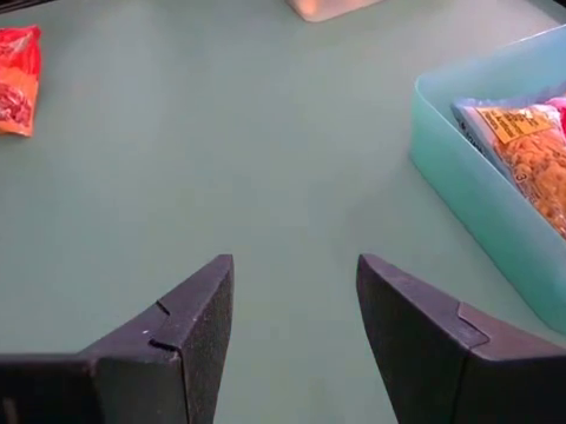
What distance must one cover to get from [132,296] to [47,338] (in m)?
0.060

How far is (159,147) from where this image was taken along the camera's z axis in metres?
0.342

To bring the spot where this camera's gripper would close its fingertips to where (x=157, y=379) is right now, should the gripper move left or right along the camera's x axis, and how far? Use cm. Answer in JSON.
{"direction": "left", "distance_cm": 2.3}

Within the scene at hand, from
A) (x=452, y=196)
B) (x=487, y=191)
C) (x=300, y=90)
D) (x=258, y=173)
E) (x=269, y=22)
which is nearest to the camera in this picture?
(x=487, y=191)

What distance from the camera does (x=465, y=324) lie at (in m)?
0.068

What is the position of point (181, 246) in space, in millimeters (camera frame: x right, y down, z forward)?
(-75, 25, 282)

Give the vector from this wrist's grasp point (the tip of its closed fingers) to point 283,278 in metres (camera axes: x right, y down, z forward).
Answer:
(-0.006, 0.026, 0.153)

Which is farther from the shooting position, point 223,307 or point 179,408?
point 223,307

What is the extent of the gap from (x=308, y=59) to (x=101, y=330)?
0.313 meters

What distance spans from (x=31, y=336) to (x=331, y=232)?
0.216m

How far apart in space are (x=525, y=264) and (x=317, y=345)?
0.423 feet

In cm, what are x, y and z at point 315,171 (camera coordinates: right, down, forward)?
(2.6, -3.3, 31.3)

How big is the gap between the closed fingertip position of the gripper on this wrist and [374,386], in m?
0.145

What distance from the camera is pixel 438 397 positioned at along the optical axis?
0.068m

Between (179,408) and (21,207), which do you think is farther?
(21,207)

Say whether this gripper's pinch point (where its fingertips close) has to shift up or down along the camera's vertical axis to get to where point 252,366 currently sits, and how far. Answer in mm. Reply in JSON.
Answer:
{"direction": "down", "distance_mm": 74}

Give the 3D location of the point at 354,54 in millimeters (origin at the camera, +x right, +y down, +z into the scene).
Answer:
(72, -160, 396)

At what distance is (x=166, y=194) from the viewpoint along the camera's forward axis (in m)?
0.310

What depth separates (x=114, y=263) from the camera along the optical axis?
0.277 m

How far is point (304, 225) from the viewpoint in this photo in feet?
0.933

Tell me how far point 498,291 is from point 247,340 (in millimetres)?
162

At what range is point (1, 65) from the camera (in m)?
0.357

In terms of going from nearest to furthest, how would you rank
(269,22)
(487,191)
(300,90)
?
(487,191) → (300,90) → (269,22)

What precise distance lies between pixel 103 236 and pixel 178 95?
0.542ft

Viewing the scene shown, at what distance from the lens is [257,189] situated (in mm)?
307

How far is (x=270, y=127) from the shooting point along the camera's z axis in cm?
34.5
